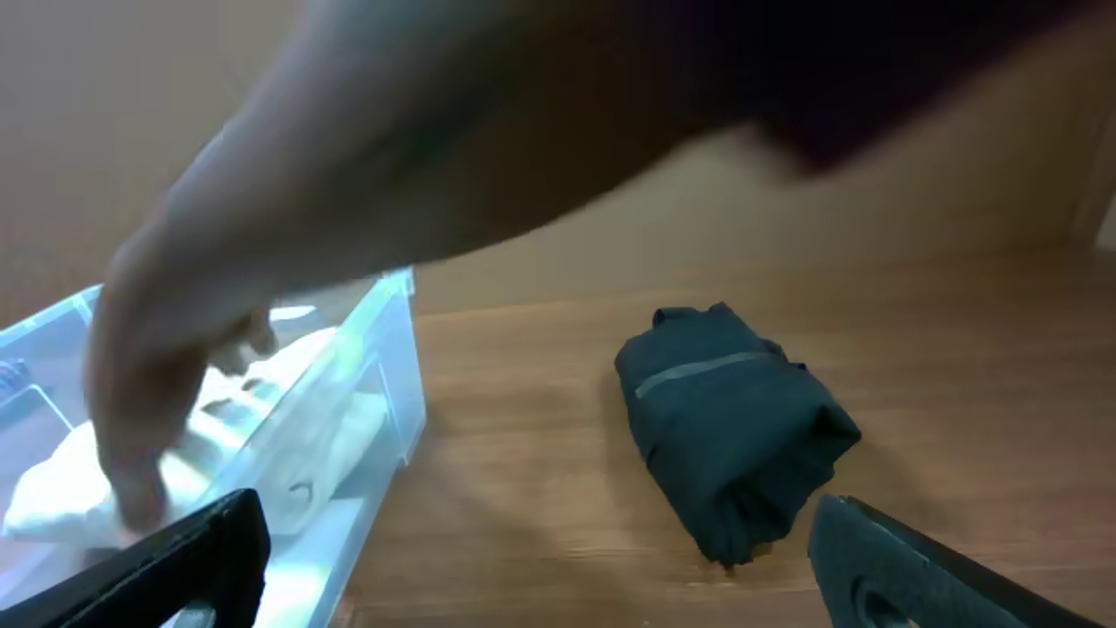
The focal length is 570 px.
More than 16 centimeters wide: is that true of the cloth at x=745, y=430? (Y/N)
N

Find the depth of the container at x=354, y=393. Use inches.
Looks like 12.9 inches.

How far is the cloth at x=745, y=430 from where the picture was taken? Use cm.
Estimated at 29.1 centimeters.

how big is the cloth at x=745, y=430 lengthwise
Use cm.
I'd guess 15.5 centimeters.

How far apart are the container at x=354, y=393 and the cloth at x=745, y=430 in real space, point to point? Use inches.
8.6 inches

